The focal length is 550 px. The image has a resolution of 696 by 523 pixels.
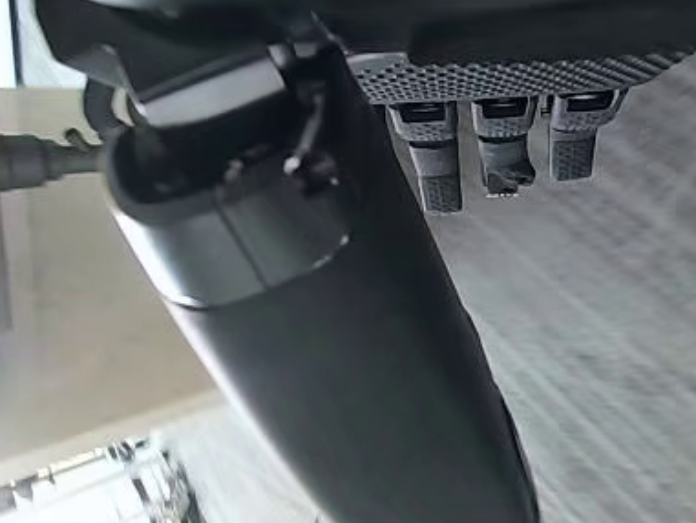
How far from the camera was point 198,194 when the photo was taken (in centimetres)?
6.7

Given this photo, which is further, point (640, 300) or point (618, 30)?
point (640, 300)

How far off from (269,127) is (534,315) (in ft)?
2.834

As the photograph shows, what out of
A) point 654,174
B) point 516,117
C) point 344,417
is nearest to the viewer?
point 344,417

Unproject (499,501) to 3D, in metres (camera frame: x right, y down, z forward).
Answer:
(0.027, 0.043, 0.097)

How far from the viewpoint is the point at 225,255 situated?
69 mm

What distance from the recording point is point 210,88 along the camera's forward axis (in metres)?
0.064

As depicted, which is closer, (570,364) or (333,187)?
(333,187)

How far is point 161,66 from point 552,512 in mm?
1039

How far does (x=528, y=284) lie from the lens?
86.4cm

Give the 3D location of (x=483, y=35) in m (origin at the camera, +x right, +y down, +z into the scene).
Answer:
(0.015, -0.025, 0.060)

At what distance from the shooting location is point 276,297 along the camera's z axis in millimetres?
72

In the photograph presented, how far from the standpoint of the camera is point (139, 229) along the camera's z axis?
6.8cm

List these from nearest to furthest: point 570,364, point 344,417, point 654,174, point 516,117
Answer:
point 344,417 < point 516,117 < point 654,174 < point 570,364

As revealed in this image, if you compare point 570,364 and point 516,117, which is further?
point 570,364

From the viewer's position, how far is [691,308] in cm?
64.7

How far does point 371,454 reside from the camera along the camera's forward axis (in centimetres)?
8.6

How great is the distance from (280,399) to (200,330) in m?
0.015

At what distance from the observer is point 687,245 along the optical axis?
25.00 inches

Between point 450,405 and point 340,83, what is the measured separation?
0.165 ft

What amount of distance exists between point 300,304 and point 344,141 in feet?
0.070

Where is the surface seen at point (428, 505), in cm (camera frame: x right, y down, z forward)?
(1.3, 4.1, 9.2)

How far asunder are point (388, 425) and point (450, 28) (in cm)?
5.6
